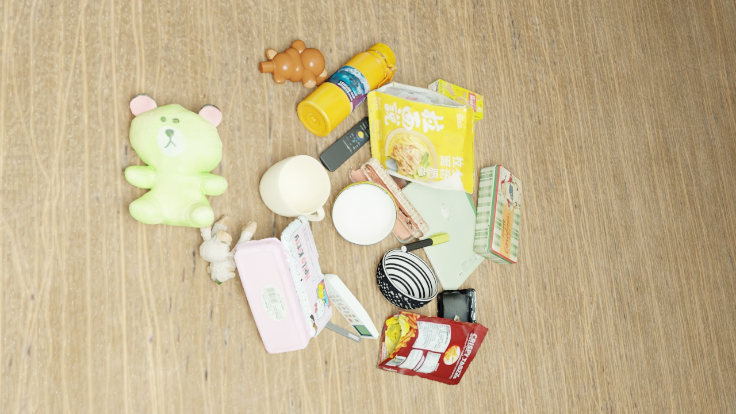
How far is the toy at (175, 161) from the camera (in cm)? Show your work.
Edge pixels: (175, 103), (175, 226)
Real size parallel to the image plane ~ 18.4 cm
Size in pixels = 226 - 103 = 123 px
Focal length ~ 530 px
Depth = focal length * real size / size in pixels = 530 * 18.4 / 123 = 79.3 cm
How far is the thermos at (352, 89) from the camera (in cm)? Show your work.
Edge pixels: (304, 126), (392, 51)
Real size parallel to the image plane ~ 22.1 cm
Size in pixels = sqrt((392 - 304)**2 + (126 - 51)**2) = 116 px
Depth = focal length * real size / size in pixels = 530 * 22.1 / 116 = 101.0 cm
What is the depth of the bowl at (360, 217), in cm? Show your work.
Edge pixels: (331, 213), (397, 213)
Real size parallel to the image plane ~ 12.0 cm
Size in pixels = 397 - 331 = 66 px
Depth = focal length * real size / size in pixels = 530 * 12.0 / 66 = 96.4 cm
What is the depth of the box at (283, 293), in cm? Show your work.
Edge pixels: (269, 237), (304, 349)
Real size parallel to the image plane ~ 18.4 cm
Size in pixels = sqrt((304 - 269)**2 + (349 - 237)**2) = 117 px
Depth = focal length * real size / size in pixels = 530 * 18.4 / 117 = 83.4 cm
